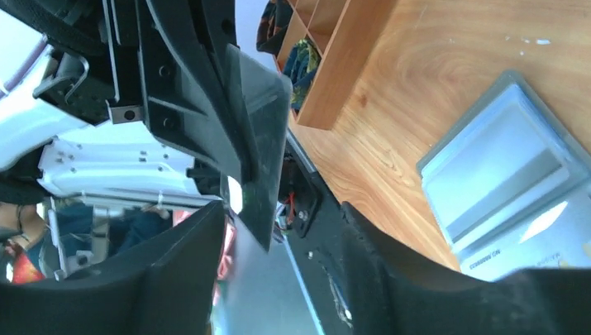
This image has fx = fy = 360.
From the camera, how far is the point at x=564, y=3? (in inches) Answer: Somewhere near 8.1 inches.
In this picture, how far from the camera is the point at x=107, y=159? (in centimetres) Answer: Approximately 44.9 centimetres.
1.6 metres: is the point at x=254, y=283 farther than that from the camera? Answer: no
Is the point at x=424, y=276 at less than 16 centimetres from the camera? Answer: yes
